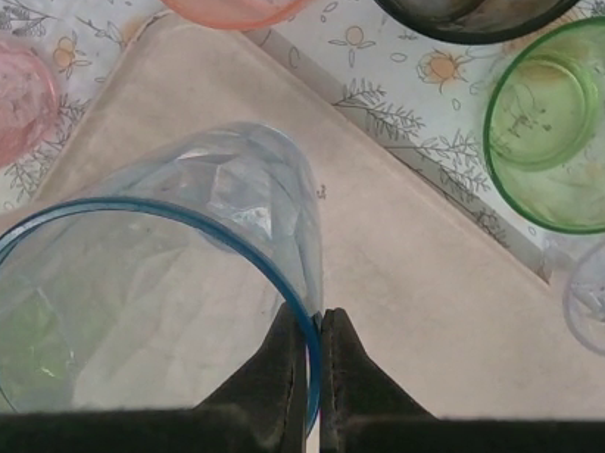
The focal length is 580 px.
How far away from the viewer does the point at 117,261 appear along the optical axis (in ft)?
0.589

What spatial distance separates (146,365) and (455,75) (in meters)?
0.221

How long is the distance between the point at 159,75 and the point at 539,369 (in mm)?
279

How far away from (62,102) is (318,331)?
10.66 inches

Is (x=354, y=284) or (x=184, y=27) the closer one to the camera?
(x=184, y=27)

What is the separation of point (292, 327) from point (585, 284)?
0.838ft

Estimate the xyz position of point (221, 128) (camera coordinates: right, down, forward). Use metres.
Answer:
(-0.045, -0.054, 0.324)

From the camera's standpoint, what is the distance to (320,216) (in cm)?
33.0

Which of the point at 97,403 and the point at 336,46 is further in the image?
the point at 336,46

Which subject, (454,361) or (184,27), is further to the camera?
(454,361)

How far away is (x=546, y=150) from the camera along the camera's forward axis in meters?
0.307

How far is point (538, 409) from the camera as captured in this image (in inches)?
13.72

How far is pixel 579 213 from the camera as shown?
0.242m

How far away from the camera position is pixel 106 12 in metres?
0.318

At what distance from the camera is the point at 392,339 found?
34.7 cm

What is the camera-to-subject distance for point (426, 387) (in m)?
0.353

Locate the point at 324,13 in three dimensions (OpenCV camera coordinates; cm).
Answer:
(1.2, -11.1, 30.5)
